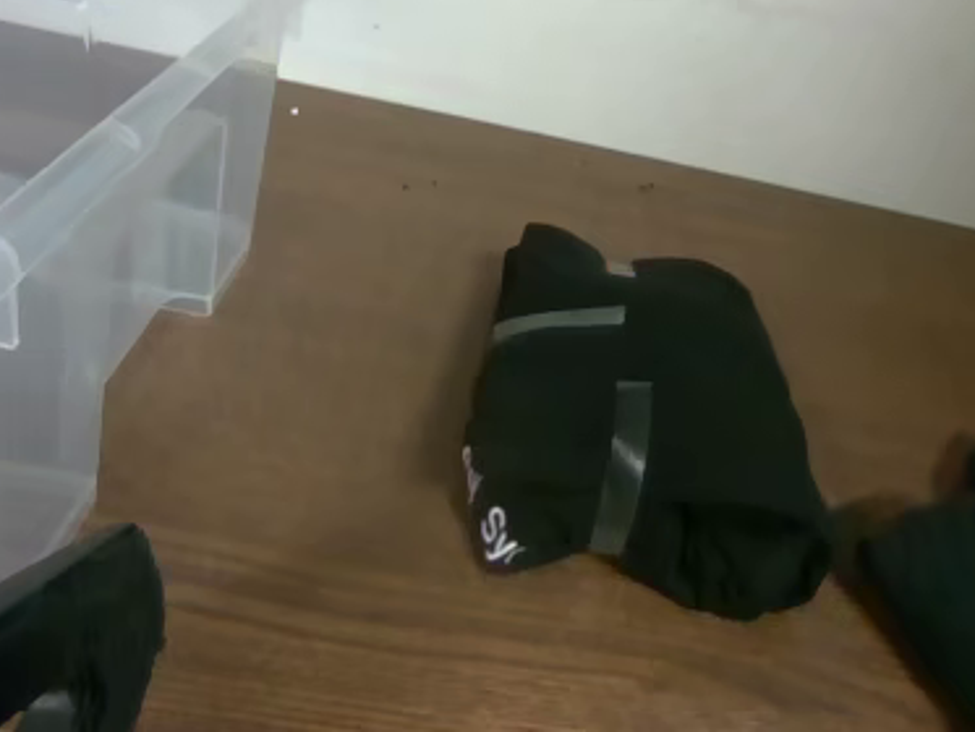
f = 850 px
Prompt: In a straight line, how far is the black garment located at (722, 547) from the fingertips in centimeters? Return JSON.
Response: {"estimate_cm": 20.9}

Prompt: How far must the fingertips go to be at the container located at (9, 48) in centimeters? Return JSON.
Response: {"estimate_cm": 41.5}

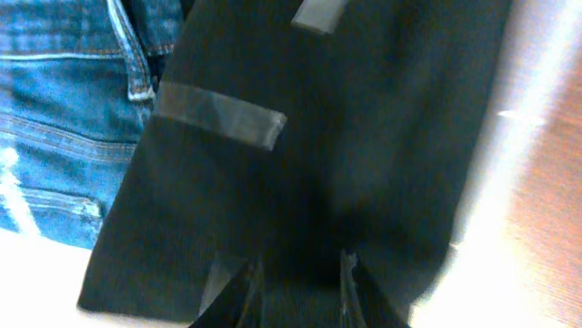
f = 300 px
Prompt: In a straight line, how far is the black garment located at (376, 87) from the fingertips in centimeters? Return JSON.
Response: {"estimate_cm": 7.0}

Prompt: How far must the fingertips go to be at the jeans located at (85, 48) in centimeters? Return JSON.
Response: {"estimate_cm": 14.4}

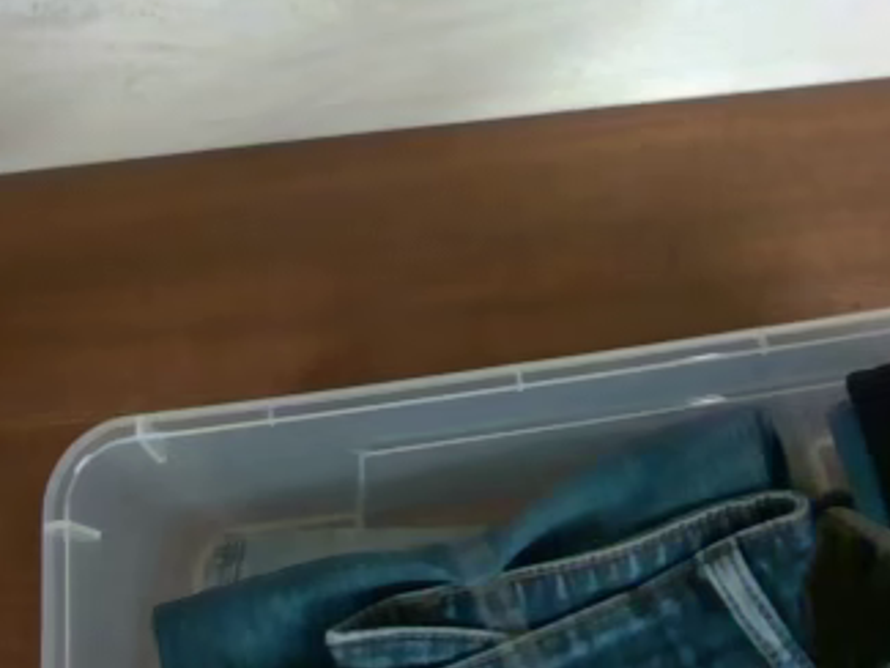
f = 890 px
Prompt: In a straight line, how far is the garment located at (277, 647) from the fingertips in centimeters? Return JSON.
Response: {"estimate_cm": 21.3}

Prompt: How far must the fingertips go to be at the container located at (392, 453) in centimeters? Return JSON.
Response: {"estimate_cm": 22.0}

